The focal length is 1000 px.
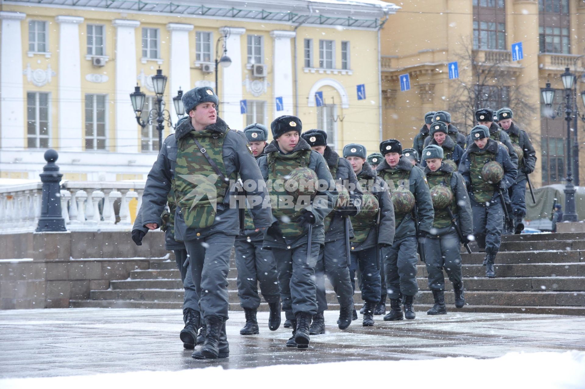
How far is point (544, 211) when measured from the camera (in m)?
41.5

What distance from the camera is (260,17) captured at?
44094 millimetres

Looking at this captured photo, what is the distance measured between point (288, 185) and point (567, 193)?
1930 centimetres

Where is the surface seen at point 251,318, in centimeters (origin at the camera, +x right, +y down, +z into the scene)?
(-40, 120, 971)

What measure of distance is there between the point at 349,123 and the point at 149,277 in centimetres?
3098

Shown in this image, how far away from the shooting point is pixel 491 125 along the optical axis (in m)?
14.8

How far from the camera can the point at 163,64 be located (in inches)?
1661

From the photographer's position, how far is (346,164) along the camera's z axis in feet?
31.0

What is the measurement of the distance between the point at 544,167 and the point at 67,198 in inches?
1646

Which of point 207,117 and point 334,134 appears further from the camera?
point 334,134

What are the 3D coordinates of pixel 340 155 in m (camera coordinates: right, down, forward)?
(2.34, -1.90, 48.62)

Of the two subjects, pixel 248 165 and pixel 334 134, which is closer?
pixel 248 165

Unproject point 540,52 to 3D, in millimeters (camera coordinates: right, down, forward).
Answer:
(13743, -7881, 55531)

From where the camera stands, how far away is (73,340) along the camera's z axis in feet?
29.1

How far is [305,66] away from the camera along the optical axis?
4556cm

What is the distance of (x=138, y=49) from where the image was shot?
41594 millimetres

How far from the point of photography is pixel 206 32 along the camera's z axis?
43281 mm

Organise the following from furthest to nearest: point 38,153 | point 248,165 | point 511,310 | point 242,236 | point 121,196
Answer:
1. point 38,153
2. point 121,196
3. point 511,310
4. point 242,236
5. point 248,165

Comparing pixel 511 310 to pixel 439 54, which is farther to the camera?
pixel 439 54

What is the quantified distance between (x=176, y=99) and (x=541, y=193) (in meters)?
21.2

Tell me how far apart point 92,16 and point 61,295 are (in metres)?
25.7

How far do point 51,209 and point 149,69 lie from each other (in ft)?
85.1

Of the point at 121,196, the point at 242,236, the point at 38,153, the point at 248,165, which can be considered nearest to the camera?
the point at 248,165
